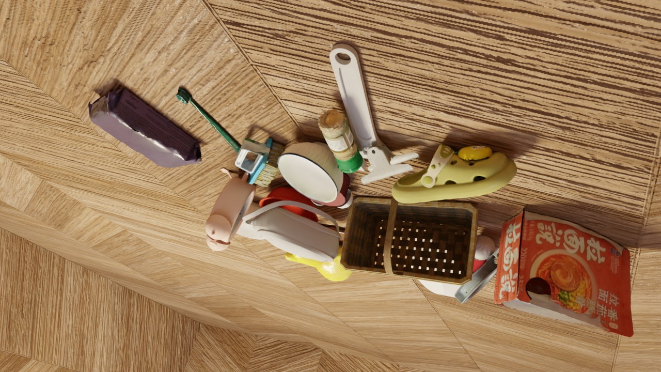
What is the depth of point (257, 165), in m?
0.854
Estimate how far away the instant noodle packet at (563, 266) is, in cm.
81.1
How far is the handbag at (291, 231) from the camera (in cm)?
102.5
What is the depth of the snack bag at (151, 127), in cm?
89.0
